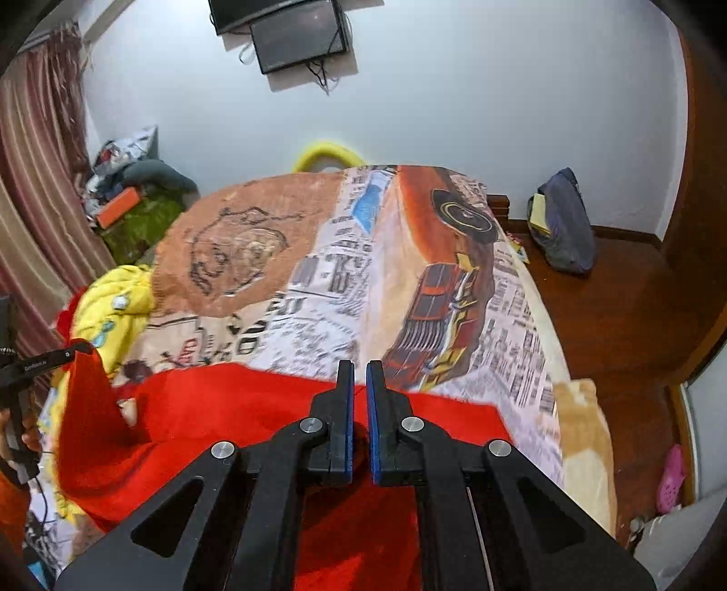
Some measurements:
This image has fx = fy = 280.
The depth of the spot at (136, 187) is 1.074 meters.
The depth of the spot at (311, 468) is 0.065 meters.
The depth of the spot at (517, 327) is 0.321 meters.
